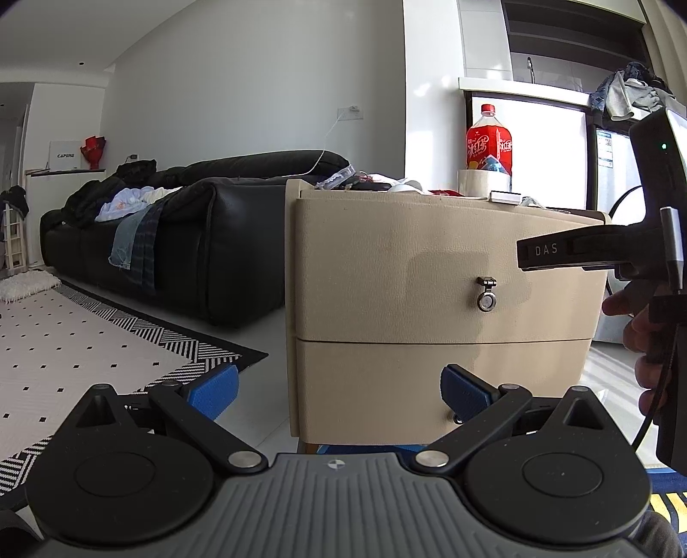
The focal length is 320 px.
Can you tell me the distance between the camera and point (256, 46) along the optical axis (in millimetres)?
1818

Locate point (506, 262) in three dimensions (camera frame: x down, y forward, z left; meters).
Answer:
(-0.026, 0.320, -0.185)

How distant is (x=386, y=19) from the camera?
144.7 cm

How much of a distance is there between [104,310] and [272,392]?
0.97 meters

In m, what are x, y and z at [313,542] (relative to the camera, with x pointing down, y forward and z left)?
(0.041, 0.039, 0.004)

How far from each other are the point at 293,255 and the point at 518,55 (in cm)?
171.7

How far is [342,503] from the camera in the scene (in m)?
0.05

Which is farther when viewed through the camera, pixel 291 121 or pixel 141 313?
pixel 291 121

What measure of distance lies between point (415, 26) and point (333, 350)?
56.37 inches

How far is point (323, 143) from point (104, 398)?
1976mm

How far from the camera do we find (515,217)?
1.017 feet

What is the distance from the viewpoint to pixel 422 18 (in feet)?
3.31

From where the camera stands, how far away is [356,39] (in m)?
1.56

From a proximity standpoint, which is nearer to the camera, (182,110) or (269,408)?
(269,408)

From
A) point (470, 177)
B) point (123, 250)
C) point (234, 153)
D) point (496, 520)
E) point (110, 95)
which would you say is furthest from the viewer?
point (110, 95)

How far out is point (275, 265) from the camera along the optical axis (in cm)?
105.8

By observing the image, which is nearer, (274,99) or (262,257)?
(262,257)

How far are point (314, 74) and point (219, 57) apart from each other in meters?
0.96

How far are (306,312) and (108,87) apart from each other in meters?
4.57

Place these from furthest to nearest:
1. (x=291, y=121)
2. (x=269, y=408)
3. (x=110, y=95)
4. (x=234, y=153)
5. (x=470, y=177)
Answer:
(x=110, y=95) → (x=234, y=153) → (x=291, y=121) → (x=269, y=408) → (x=470, y=177)

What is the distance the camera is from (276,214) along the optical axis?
1.04 meters

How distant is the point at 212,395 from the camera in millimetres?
113

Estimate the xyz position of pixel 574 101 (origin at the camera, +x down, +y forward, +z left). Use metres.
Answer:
(-0.667, 0.771, -0.849)
